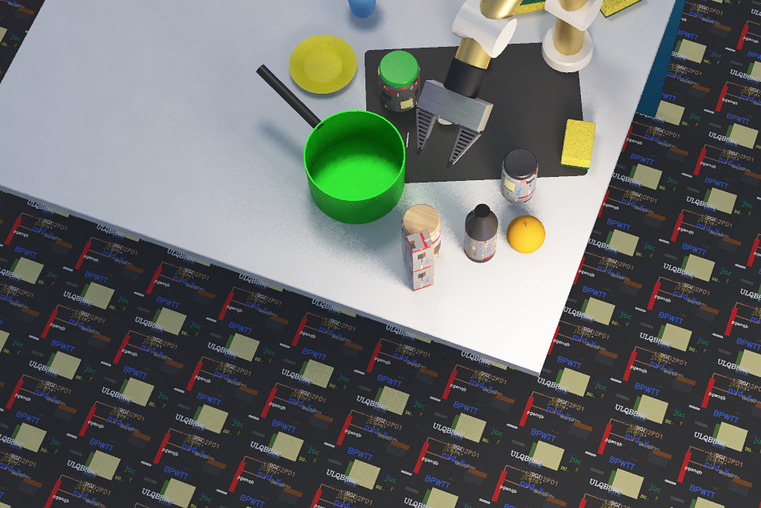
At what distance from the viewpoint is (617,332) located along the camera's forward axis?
3984 millimetres

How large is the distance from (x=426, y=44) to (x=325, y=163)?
347 mm

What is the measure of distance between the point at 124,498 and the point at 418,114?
1.312 metres

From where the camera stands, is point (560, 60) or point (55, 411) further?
point (55, 411)

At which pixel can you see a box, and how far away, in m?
[420, 259], 3.147 m

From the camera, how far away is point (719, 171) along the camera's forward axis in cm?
414.8

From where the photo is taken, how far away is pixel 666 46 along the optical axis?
3906mm

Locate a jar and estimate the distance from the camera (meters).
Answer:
(399, 81), 3.336 meters

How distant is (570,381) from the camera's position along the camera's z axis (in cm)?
393.7

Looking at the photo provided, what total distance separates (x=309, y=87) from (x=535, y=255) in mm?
591

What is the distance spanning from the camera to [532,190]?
3316mm

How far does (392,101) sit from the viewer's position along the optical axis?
3.396 meters

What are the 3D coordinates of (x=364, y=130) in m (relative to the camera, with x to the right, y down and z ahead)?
(-0.033, -0.249, 3.378)

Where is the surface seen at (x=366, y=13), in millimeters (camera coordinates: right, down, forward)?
(-29, -506, 3515)

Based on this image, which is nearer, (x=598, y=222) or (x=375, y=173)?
(x=375, y=173)

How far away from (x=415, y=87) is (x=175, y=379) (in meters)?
1.032

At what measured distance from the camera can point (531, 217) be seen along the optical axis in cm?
326.8

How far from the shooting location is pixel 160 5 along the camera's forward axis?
356.0cm

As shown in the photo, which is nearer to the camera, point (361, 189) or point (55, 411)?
point (361, 189)
